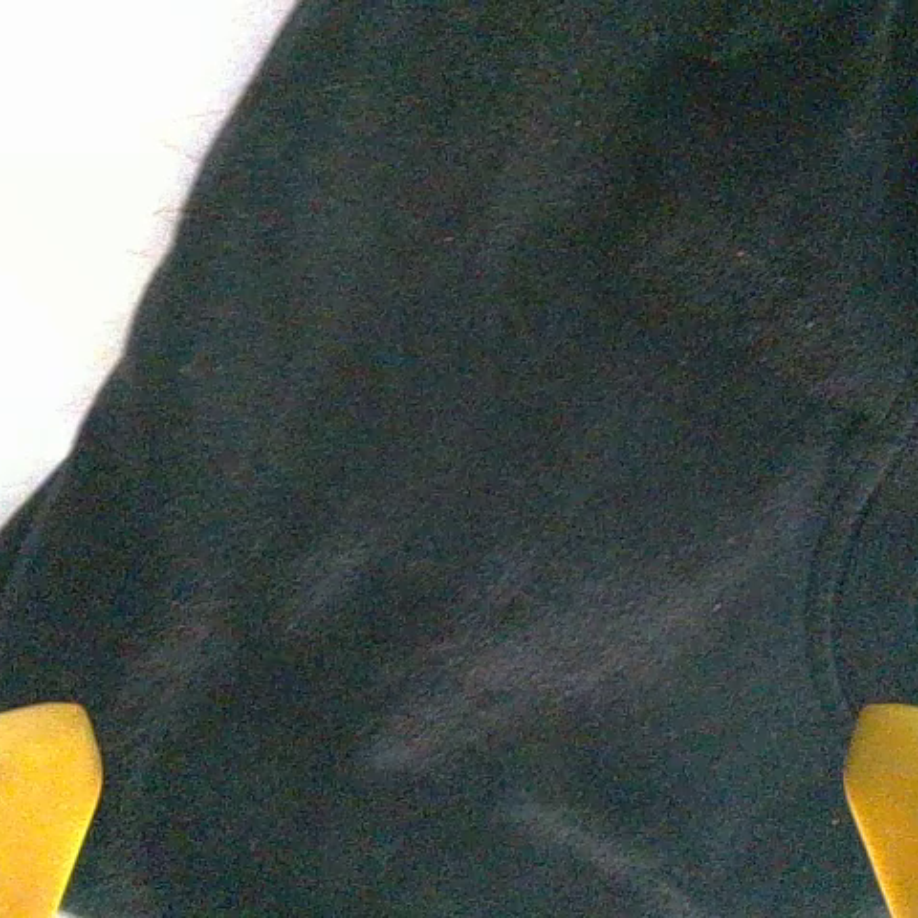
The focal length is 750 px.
Left or right: which way must the jaws travel to line up with the black garment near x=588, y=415?
Looks like right.
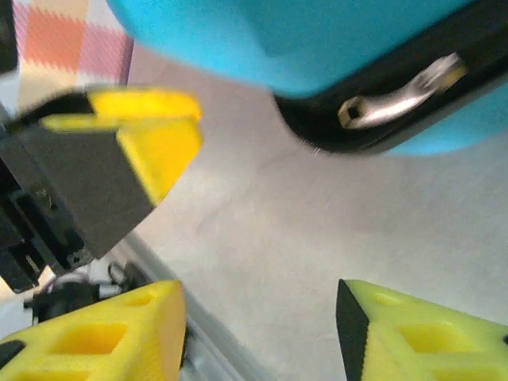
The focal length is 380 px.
Left or right: which way must the jaws travel to line up with the suitcase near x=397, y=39?
Looks like right.
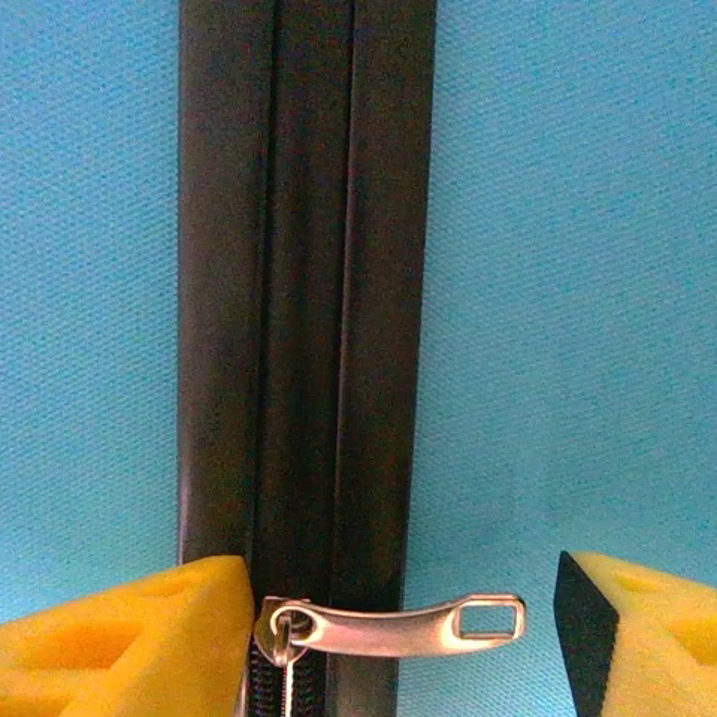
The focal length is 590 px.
Left or right: which way must the jaws travel to line up with the zip?
Looks like left.
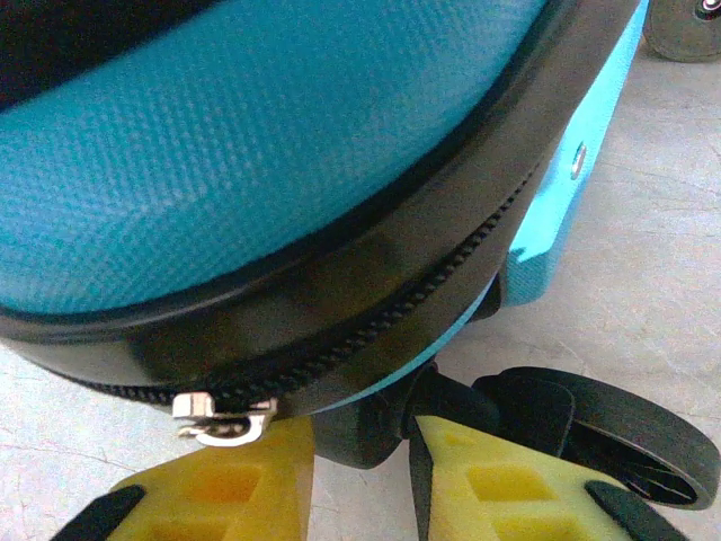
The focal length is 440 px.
Left or right: which way must the jaws travel to line up with the black wheel near x=682, y=28?
Looks like right.
